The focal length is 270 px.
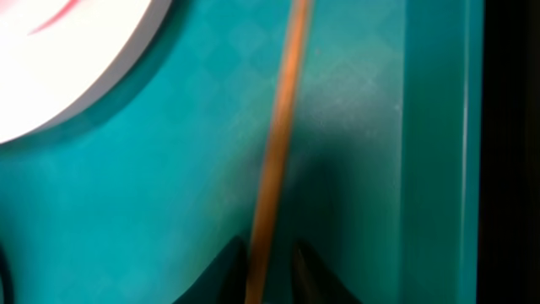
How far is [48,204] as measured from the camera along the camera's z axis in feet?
0.386

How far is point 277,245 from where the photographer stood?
100mm

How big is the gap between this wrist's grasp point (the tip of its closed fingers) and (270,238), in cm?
0.6

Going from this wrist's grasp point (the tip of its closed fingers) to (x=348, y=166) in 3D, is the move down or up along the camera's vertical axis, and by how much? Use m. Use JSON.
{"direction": "up", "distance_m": 0.029}

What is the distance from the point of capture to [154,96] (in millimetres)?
109

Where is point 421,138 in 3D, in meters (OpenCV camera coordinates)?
(0.050, -0.004, 0.088)

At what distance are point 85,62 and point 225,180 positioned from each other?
67 mm

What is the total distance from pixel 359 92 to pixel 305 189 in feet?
0.128

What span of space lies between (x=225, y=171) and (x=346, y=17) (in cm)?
7.1

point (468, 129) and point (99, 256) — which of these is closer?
point (468, 129)

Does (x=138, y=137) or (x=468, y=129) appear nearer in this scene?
(x=468, y=129)

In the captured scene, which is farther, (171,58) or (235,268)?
(171,58)

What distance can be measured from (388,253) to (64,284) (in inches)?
5.19

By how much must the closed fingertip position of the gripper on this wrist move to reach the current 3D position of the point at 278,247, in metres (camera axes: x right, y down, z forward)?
(0.004, 0.000, 0.005)

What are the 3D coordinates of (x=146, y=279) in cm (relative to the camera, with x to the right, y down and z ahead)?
(-4.8, 5.1, 10.9)

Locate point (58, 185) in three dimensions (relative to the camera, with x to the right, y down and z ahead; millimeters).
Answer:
(-90, 15, 117)

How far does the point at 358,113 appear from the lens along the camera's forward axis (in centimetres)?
9.6

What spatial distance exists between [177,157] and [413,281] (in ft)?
0.310

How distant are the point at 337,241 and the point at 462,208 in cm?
4.0

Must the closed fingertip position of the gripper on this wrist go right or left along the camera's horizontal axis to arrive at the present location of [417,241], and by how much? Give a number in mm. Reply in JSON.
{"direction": "right", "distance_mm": 49}

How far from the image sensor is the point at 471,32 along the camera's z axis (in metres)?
0.077

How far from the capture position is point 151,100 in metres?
0.110

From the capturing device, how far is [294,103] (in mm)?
99

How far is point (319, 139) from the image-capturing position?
98 millimetres

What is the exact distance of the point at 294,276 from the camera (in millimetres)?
92
